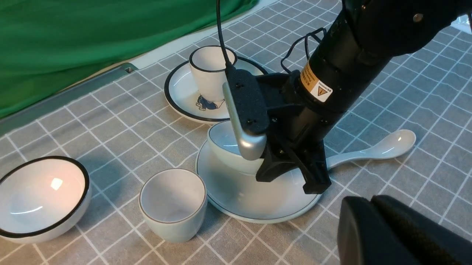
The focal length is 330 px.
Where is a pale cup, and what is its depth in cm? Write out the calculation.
Location: (172, 195)
Opposite edges: (173, 168), (173, 242)
Span in pixels = 242 − 168 = 74 px
Physical span ≈ 8.3 cm
Distance = focal length × physical span / span in pixels = 330 × 8.3 / 74 = 37.0 cm
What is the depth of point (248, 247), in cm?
40.2
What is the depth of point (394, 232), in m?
0.093
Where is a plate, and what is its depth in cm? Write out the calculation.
Location: (259, 202)
Opposite edges: (196, 173), (311, 207)
Span in pixels = √((311 − 196)² + (207 − 173)²) = 120 px
Physical span ≈ 15.7 cm
Distance = focal length × physical span / span in pixels = 330 × 15.7 / 120 = 43.2 cm
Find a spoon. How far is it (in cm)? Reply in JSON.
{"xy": [397, 142], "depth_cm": 49.8}
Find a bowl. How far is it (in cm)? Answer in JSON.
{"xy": [45, 187], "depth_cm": 42.2}
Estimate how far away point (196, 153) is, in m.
0.502
